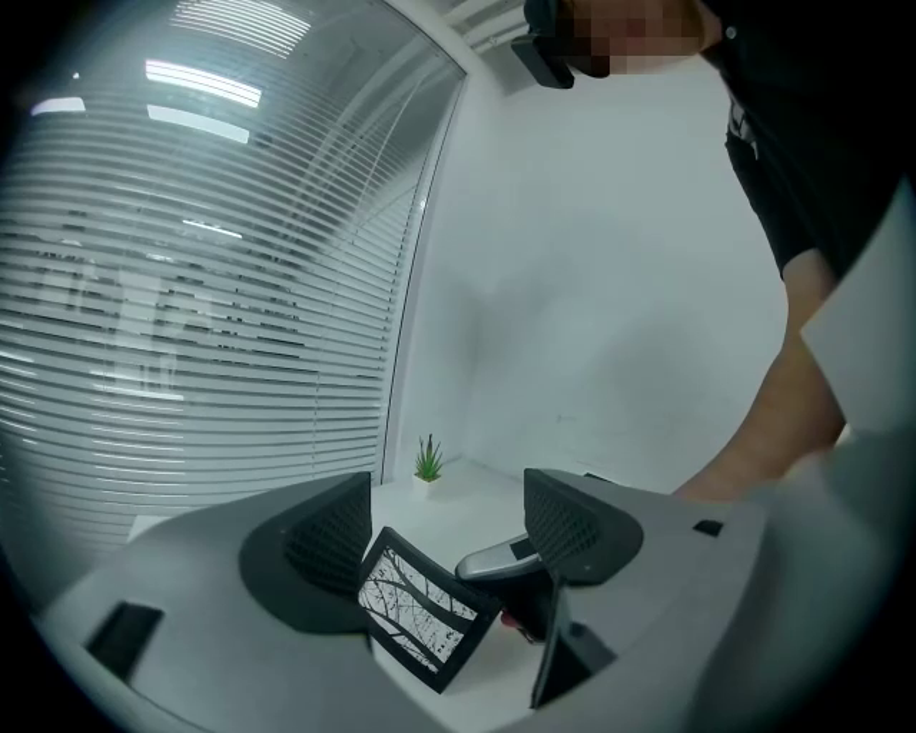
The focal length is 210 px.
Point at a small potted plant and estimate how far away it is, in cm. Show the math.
Location: (427, 471)
Endpoints: (425, 490), (432, 442)
Apparent size = √((432 - 425)² + (490 - 442)²) = 49 px
Real size ≈ 10.9 cm
Depth = focal length × real size / apparent size = 210 × 10.9 / 49 = 46.7 cm
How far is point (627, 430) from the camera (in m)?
0.426
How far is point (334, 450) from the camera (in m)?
0.409
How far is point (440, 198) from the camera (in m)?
0.527
